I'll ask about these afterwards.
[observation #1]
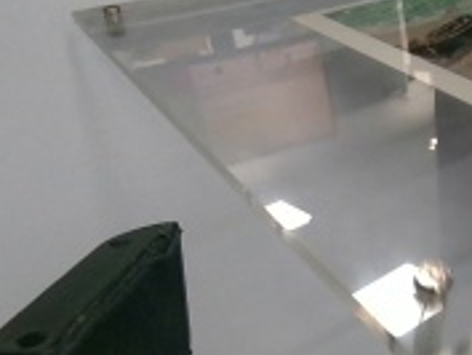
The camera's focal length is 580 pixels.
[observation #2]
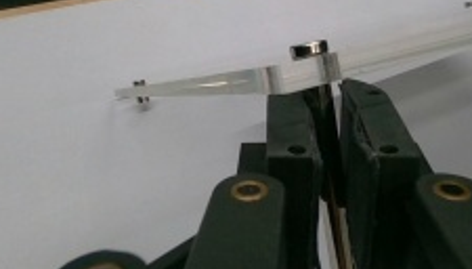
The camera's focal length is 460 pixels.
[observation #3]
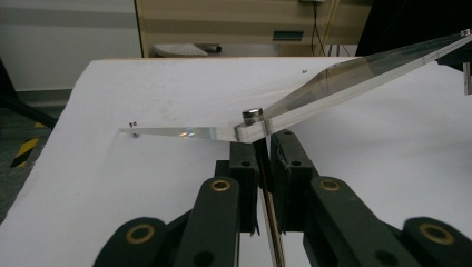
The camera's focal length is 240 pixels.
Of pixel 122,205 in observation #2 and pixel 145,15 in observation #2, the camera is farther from pixel 145,15 in observation #2.
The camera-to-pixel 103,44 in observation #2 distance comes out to 0.36 m.
